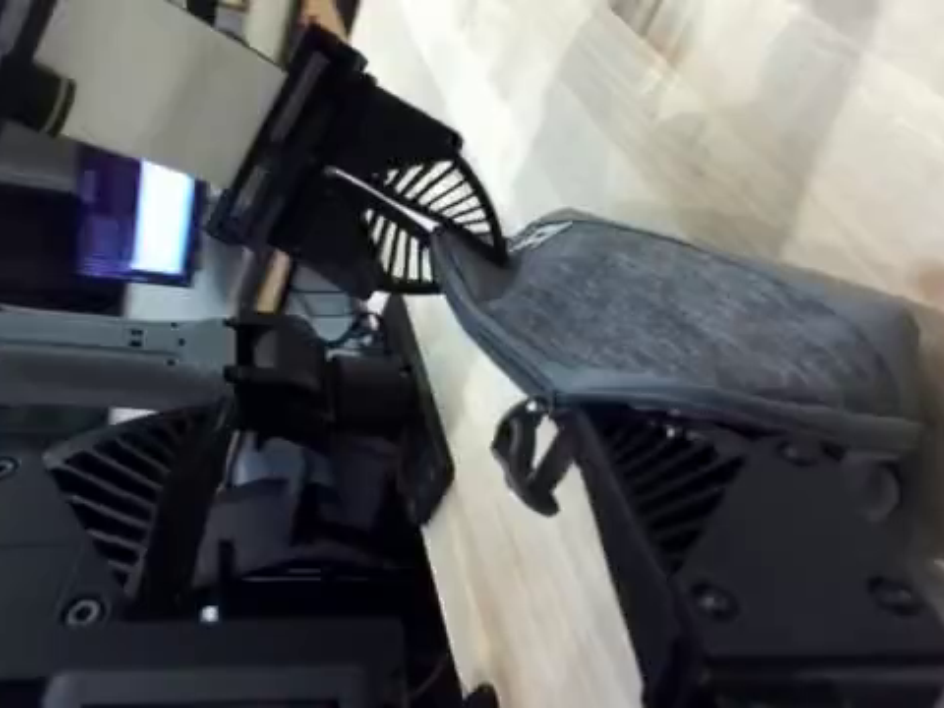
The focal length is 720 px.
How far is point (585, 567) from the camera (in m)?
0.359
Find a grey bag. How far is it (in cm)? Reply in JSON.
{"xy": [773, 331], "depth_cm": 20.2}
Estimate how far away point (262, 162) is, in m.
0.306
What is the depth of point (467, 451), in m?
0.492
